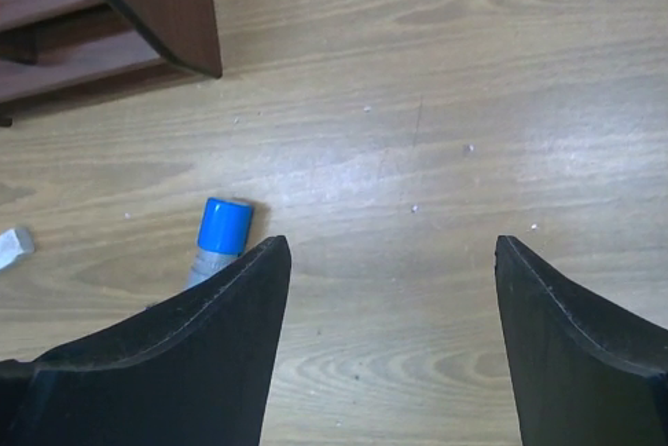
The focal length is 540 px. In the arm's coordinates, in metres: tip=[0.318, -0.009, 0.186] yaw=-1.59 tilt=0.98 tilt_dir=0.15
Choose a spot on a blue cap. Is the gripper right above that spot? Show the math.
Blue cap: at (226, 222)
Where the gripper would land: (474, 234)
Offset right in the image: about -0.147 m
Offset up in the image: about 0.009 m
Image right, in the arm's axes = (cos(yaw), sin(yaw)) = (cos(-1.59), sin(-1.59)) = (-0.019, -1.000)
Image up, in the arm's axes = (-sin(yaw), cos(yaw)) = (1.000, -0.019)
Move = offset right * image right + offset up * image up = -0.147 * (-0.019, -1.000) + 0.009 * (1.000, -0.019) = (0.012, 0.147) m
New position = tip + move = (0.318, -0.009) + (0.012, 0.147) = (0.330, 0.138) m
Distance to move = sqrt(0.012^2 + 0.147^2) = 0.147 m
Lined up (within 0.02 m)? 0.147 >= 0.02, so no
